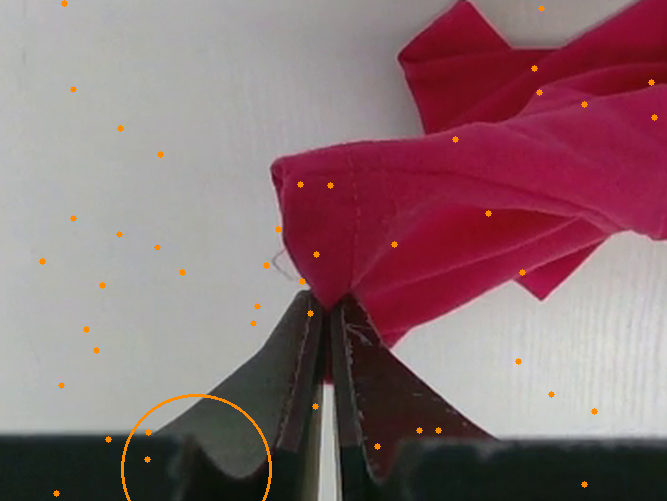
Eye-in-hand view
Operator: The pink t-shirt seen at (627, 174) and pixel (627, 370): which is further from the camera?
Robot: Pixel (627, 370)
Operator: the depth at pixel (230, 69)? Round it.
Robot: About 0.37 meters
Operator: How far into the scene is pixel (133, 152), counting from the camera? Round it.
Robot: About 0.39 meters
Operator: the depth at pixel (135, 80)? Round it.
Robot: About 0.38 meters
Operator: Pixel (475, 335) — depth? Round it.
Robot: About 0.37 meters
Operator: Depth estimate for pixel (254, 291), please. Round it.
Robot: About 0.40 meters
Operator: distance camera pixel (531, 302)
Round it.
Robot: About 0.36 meters
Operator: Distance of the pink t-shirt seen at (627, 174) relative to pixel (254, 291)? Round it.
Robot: About 0.21 meters
